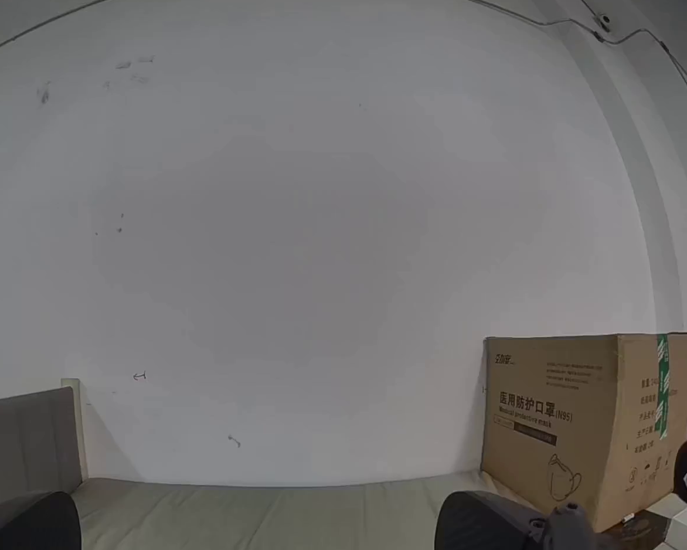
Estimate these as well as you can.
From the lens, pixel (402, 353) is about 112.9 cm away.
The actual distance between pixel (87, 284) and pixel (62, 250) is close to 20.6 cm.
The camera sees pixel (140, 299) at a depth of 99.6 cm.
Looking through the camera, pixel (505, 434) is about 99.9 cm away.
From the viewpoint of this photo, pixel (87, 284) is 96.7 cm away.
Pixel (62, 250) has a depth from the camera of 97.3 cm.
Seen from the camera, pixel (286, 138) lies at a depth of 122.4 cm.
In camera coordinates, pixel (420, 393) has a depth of 111.4 cm.
